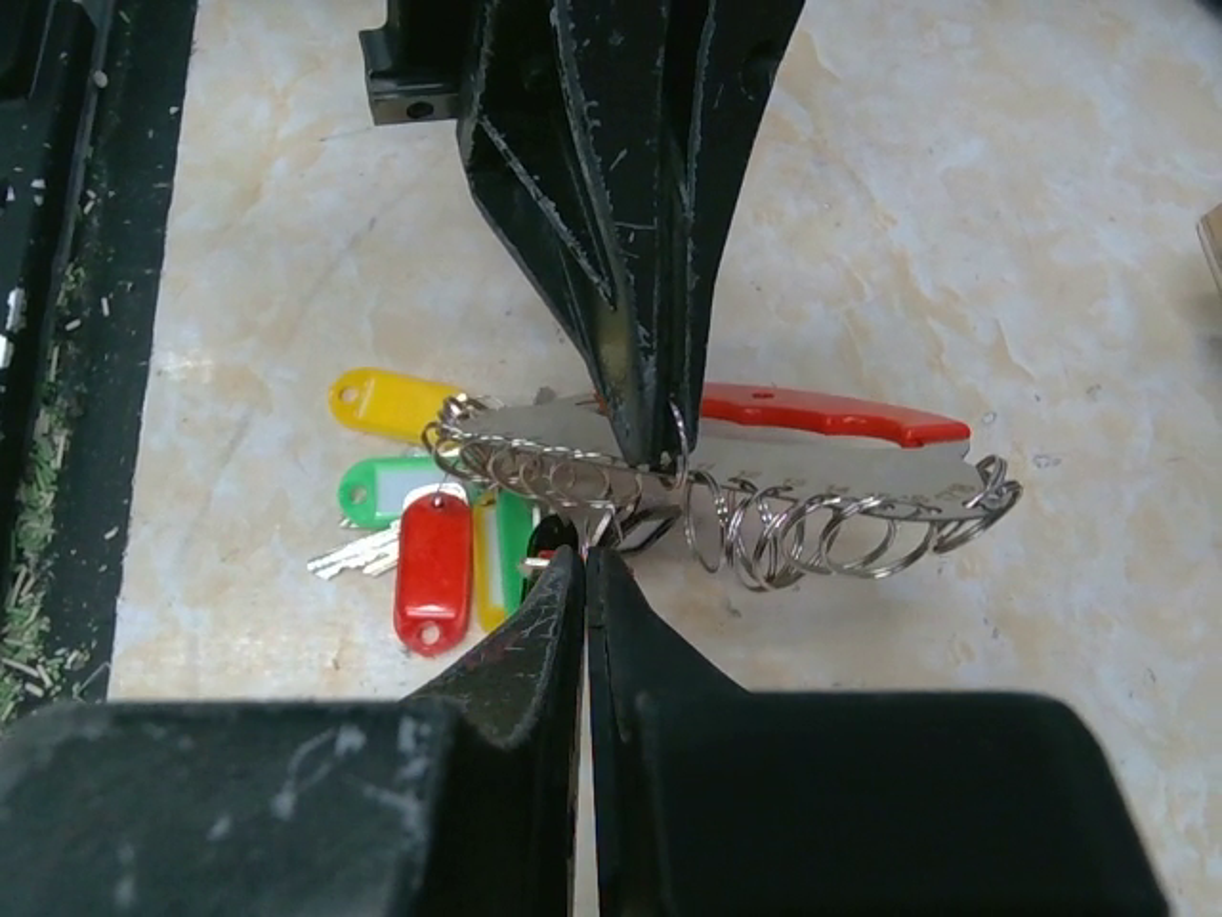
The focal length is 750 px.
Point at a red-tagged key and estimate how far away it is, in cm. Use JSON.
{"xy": [434, 530], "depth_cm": 22.6}
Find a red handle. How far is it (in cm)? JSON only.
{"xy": [753, 405], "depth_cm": 20.7}
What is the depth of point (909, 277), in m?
0.286
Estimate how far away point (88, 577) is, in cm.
23.7
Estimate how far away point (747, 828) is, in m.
0.033
